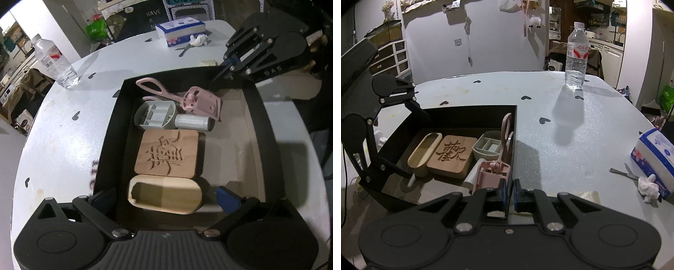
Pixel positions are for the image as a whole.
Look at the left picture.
How long would a straight line from the carved wooden square at pixel [166, 153] to the pink eyelash curler at pixel [195, 100] be?
A. 12.8 cm
B. 8.4 cm
B. 8.4 cm
How long would a straight line from pixel [193, 117] to pixel [234, 205] be?
A. 12.8 cm
B. 7.2 cm
C. 4.1 cm
D. 22.6 cm
A. 12.8 cm
How long would a straight line from the wooden oval tray at pixel [164, 196] to the black box at pixel [268, 133] be?
A. 24.6 cm
B. 12.4 cm
C. 48.5 cm
D. 6.3 cm
B. 12.4 cm
How long would a straight line from pixel [48, 146] to the white cylinder at pixel [193, 122] be?
A. 228.9 cm
B. 33.3 cm
C. 120.4 cm
D. 63.3 cm
B. 33.3 cm
How long would a straight line from pixel [246, 42] to the tissue box at pixel [181, 30] be?
A. 4.9 cm
B. 50.9 cm
C. 23.3 cm
D. 10.7 cm
C. 23.3 cm
How long would a straight line from pixel [113, 45] to the grey divided tray at pixel [156, 116] be?
A. 8.8 cm
B. 26.0 cm
C. 44.6 cm
D. 15.1 cm
C. 44.6 cm
what depth is the wooden oval tray at pixel [164, 196] at
A. 11.0 cm
B. 15.9 cm
B. 15.9 cm
